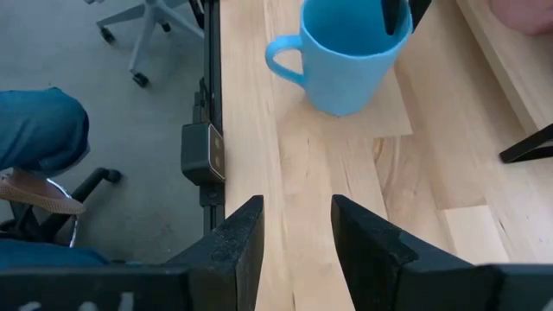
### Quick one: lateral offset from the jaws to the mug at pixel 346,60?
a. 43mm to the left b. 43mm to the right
b

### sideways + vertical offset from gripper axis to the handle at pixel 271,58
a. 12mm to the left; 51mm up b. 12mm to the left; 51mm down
a

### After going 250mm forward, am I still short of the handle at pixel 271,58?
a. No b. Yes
a

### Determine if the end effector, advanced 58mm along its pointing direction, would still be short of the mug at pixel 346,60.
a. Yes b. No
a

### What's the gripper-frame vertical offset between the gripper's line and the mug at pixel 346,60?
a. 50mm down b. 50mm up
b

